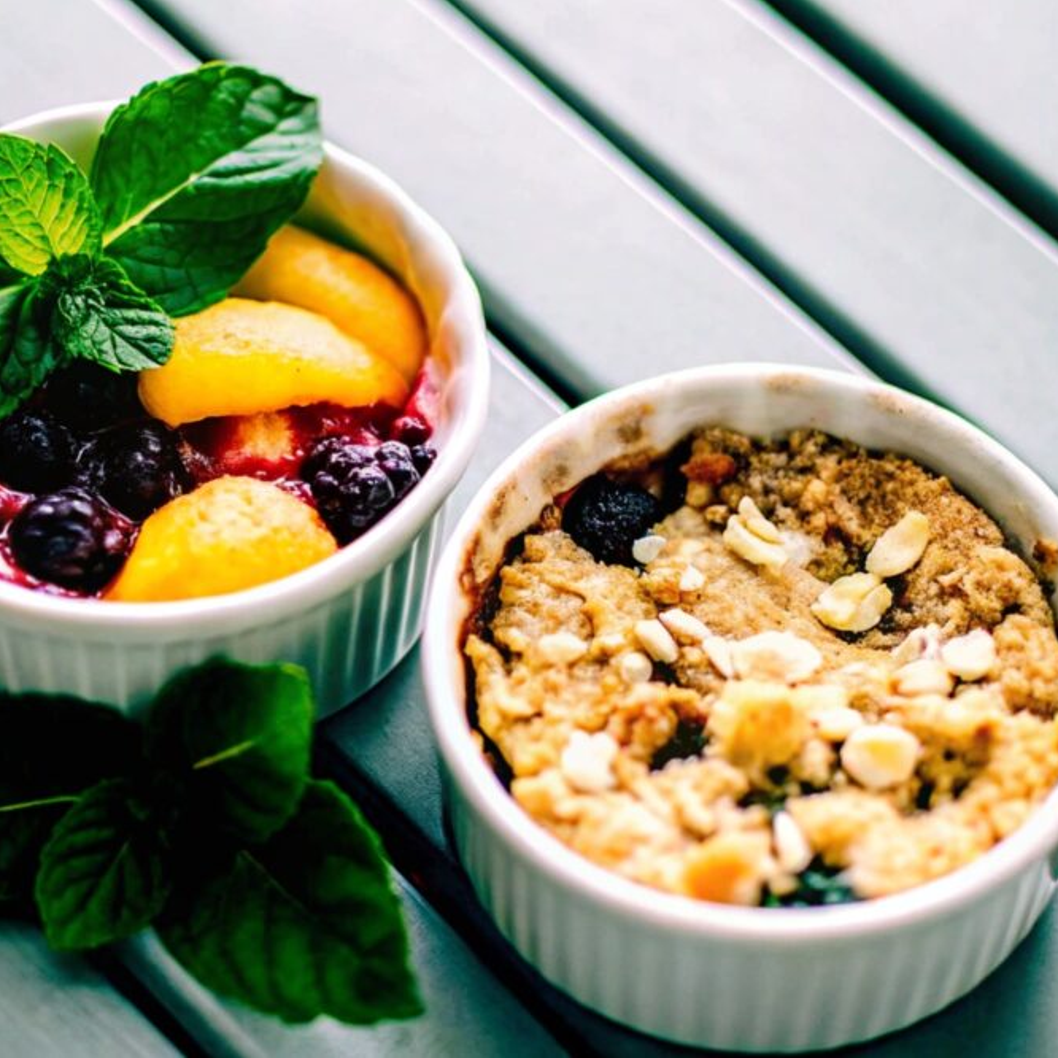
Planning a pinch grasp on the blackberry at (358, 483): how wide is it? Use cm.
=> 1.6 cm wide.
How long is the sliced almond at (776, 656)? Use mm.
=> Roughly 12 mm.
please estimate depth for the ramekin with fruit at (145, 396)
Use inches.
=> Around 16.7 in.
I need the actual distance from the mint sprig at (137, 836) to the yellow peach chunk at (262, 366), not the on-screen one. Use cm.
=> It comes to 6.7 cm.
